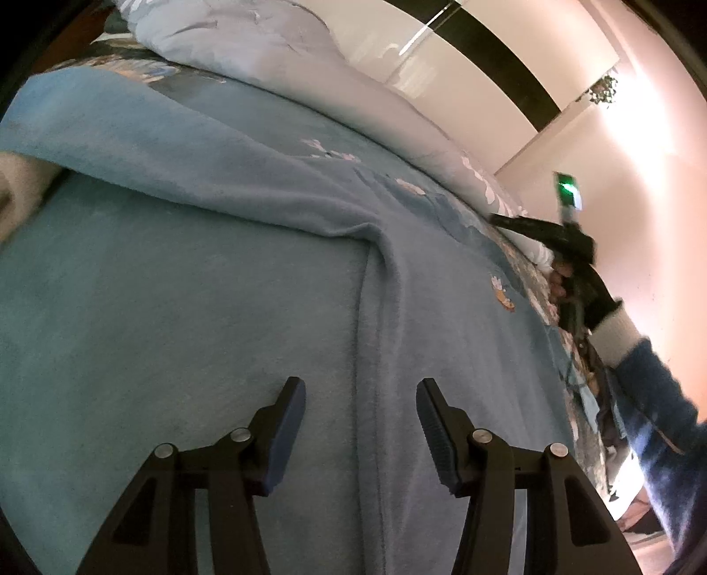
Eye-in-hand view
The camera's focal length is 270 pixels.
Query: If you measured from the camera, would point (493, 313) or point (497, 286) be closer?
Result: Point (493, 313) is in front.
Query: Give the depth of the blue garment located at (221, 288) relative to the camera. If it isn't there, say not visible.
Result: Approximately 5.2 inches.
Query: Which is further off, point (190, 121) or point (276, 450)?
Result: That would be point (190, 121).
